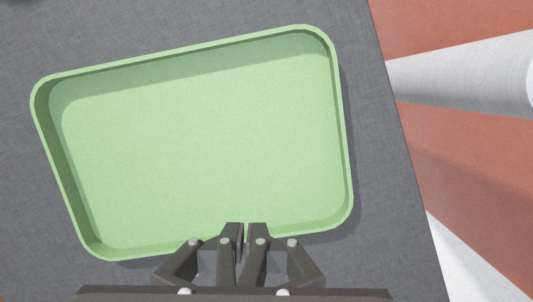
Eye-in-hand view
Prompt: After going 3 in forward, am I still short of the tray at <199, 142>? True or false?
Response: true

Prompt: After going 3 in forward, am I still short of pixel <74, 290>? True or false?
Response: true

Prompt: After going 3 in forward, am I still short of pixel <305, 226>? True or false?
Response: true

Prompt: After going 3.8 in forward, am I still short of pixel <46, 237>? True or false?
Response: true

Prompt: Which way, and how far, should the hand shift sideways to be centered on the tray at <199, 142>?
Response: My estimate is 5.7 cm left.

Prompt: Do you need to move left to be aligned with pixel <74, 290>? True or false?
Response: true

